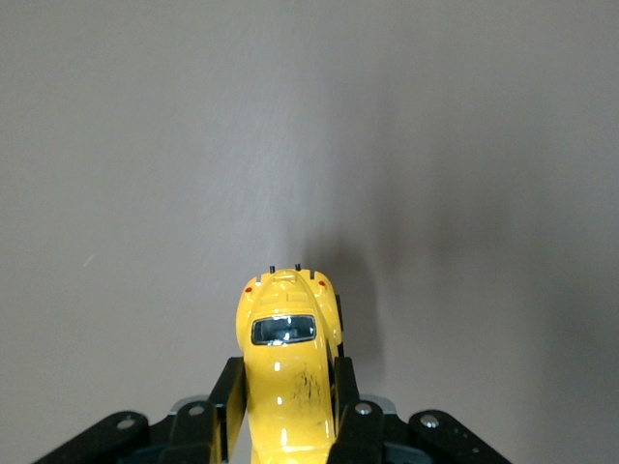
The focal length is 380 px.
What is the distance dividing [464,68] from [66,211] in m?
0.28

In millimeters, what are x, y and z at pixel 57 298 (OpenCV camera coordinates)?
(-187, 45, 272)

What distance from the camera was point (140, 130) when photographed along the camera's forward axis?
0.25m

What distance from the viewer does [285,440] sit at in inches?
5.24

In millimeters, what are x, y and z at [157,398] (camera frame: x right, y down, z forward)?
(-115, 120, 275)

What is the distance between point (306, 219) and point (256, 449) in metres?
0.15

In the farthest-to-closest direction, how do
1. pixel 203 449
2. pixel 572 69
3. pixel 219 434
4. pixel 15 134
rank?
pixel 15 134, pixel 572 69, pixel 219 434, pixel 203 449

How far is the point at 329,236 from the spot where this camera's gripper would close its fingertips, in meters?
0.11

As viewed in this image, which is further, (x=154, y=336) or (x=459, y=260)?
(x=154, y=336)

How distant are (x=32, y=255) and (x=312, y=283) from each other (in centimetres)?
23.3

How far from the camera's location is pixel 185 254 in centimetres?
26.0

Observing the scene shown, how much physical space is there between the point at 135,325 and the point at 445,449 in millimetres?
238

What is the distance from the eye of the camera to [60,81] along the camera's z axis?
25.3 centimetres

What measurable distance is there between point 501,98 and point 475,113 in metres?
0.02

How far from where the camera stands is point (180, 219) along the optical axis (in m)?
0.26

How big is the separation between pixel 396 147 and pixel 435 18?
81mm

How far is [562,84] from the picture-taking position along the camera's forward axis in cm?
22.7

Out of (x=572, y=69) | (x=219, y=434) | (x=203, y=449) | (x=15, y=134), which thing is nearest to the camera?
(x=203, y=449)

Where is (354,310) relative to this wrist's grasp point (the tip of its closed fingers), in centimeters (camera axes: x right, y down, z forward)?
(3.9, -1.2, 9.1)

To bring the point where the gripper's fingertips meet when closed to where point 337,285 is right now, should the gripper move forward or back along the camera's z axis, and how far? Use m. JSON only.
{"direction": "forward", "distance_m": 0.089}

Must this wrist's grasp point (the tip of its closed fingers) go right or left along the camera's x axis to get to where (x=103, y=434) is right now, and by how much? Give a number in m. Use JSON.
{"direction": "left", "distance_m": 0.048}

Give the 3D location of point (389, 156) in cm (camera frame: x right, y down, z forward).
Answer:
(4.9, -5.2, 24.1)

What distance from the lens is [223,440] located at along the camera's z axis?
12.4cm

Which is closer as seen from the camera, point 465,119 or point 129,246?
point 465,119

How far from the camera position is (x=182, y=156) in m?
0.25

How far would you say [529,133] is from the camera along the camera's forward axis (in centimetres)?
23.2
